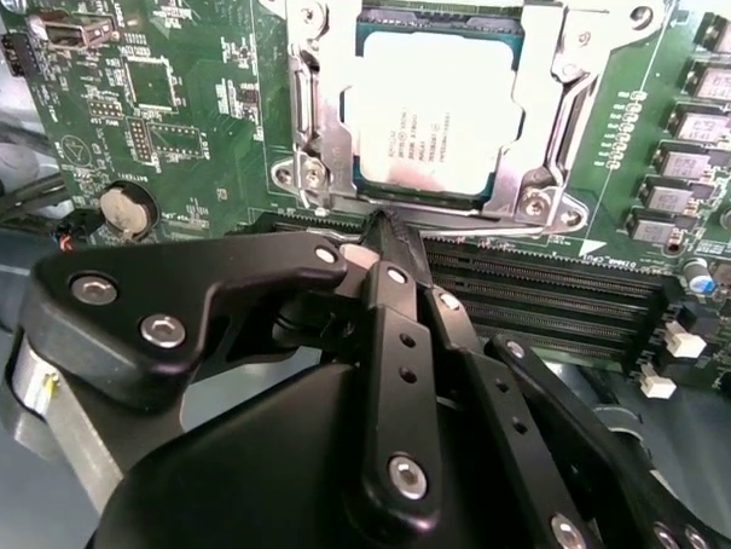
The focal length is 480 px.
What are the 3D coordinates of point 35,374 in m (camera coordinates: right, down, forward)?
(-0.051, 0.015, 0.072)

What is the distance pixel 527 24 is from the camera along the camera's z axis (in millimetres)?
117

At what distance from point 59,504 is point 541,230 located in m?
0.175

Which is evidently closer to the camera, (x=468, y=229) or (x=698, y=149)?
(x=698, y=149)

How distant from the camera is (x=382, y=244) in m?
0.138

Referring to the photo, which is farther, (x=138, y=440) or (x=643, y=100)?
(x=643, y=100)

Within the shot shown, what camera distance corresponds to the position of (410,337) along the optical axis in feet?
0.318

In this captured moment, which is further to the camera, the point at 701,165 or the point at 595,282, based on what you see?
the point at 595,282

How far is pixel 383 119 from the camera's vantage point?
0.138m

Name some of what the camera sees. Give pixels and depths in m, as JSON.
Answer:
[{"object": "green motherboard", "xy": [178, 96], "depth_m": 0.157}, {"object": "cpu", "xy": [435, 111], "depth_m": 0.133}]

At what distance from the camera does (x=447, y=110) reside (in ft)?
0.433

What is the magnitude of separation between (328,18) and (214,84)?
0.152 feet

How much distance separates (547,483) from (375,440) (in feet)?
0.101

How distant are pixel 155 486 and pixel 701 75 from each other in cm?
14.3

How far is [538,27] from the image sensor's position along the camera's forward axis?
0.117 m

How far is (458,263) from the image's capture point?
0.167m

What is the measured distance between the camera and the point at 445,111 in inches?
5.21

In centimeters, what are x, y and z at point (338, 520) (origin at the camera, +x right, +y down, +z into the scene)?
(-0.4, 3.3, 6.3)
